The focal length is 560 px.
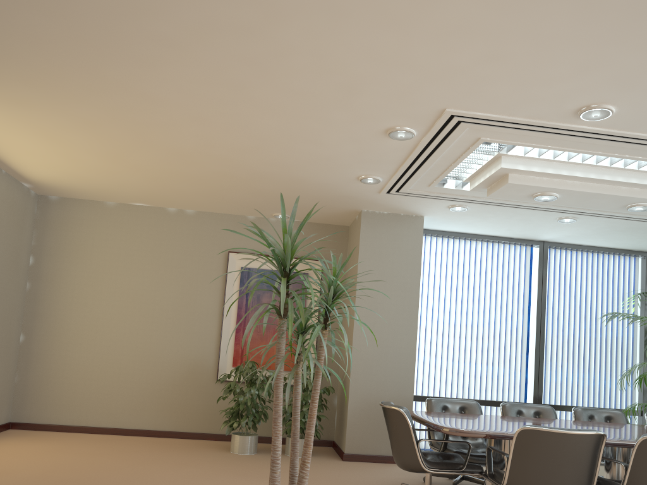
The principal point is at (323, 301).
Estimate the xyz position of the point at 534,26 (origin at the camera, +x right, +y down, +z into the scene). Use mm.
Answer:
(1115, -1450, 2938)

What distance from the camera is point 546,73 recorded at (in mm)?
3393

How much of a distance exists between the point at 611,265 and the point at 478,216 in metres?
2.66

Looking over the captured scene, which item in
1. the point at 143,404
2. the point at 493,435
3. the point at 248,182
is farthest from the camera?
the point at 143,404

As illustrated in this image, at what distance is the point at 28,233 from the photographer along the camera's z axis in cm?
714

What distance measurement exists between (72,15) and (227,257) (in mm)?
4519

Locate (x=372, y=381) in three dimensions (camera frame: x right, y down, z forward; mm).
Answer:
(589, 956, 6708)

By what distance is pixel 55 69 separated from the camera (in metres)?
3.81

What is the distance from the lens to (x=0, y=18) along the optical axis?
3239 millimetres

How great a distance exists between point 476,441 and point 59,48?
200 inches

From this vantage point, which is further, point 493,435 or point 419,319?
point 419,319

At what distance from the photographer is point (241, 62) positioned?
11.6 ft

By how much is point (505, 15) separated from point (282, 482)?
4.23 m

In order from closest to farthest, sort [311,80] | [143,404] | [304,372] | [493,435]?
1. [304,372]
2. [311,80]
3. [493,435]
4. [143,404]

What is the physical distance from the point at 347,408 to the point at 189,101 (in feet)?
12.9

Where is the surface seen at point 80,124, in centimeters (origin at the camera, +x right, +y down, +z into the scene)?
(-209, -152, 478)

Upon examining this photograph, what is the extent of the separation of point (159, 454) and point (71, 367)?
6.45ft

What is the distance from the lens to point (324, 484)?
5329mm

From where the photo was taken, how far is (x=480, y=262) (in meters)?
7.85

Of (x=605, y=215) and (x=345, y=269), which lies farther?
(x=345, y=269)

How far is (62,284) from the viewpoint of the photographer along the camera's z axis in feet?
23.9

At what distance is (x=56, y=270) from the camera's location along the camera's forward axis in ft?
23.9

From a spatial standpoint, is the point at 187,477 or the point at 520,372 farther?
the point at 520,372
